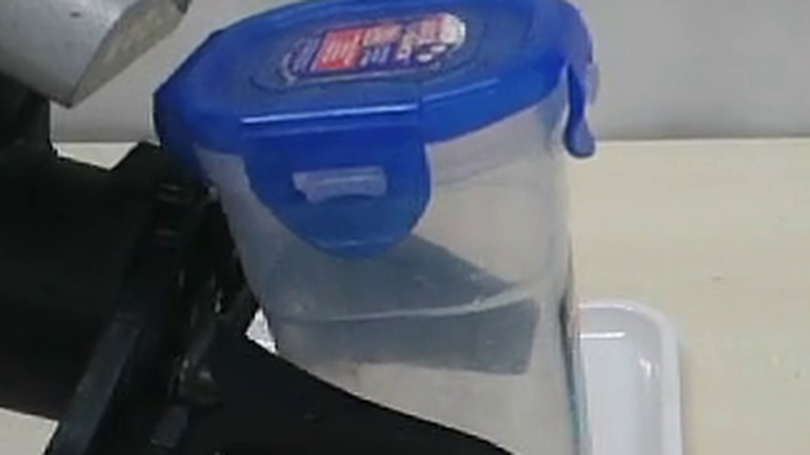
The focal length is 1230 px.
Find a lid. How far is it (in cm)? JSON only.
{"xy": [328, 91], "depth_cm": 23.2}
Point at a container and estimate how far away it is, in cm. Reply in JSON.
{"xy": [378, 133], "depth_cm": 22.5}
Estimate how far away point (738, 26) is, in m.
0.646
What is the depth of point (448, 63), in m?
0.237
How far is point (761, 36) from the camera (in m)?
0.650
